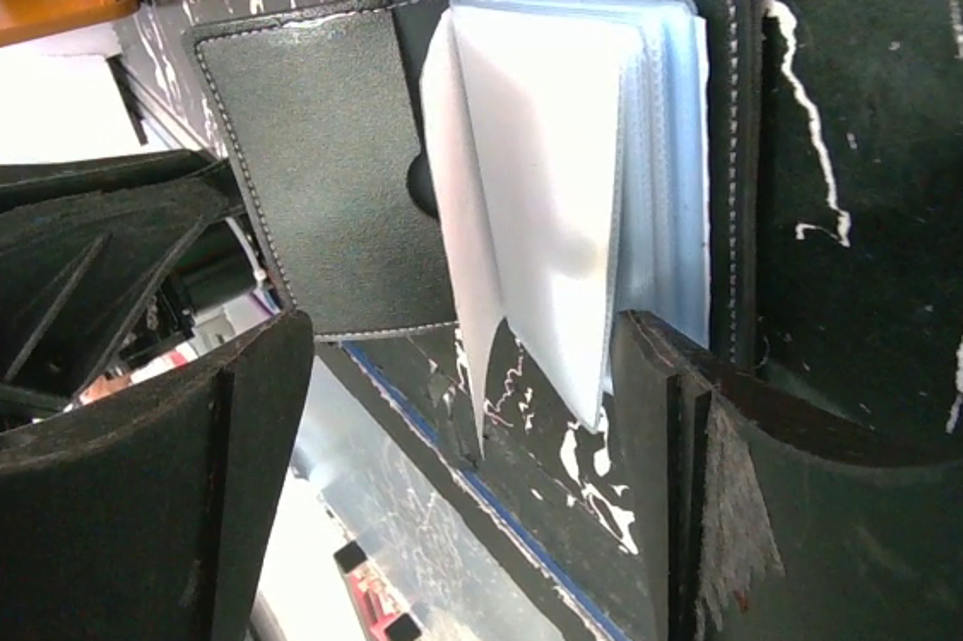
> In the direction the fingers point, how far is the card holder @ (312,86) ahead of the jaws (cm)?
Looks like 6.2 cm.
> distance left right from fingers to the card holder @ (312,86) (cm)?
Roughly 3.9 cm left for the card holder @ (312,86).
